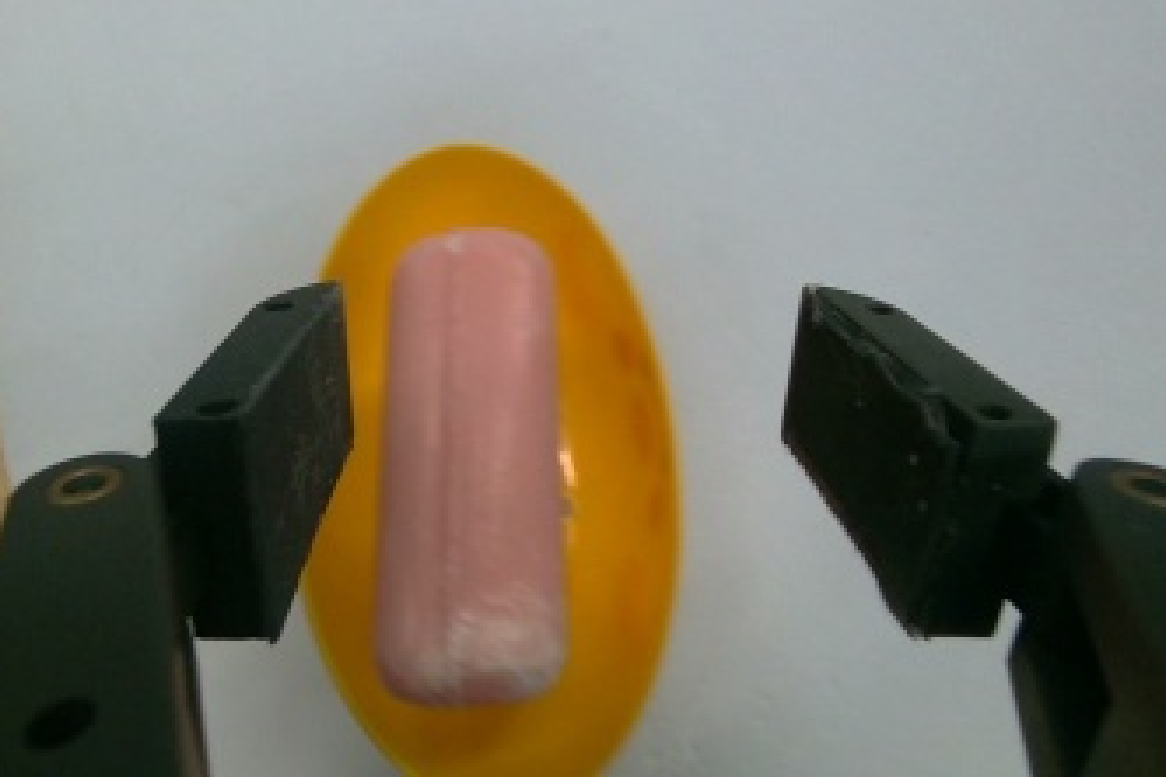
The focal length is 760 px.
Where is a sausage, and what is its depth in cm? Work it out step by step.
Location: (467, 470)
Endpoints: (469, 232), (469, 701)
Span in pixels = 701 - 232 = 469 px
True span ≈ 7.9 cm
Distance from the camera = focal length · true span / span in pixels = 760 · 7.9 / 469 = 12.8 cm
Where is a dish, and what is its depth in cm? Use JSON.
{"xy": [621, 463], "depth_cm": 15.8}
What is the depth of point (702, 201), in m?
0.23
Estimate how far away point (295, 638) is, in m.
0.18
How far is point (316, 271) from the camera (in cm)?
21.5
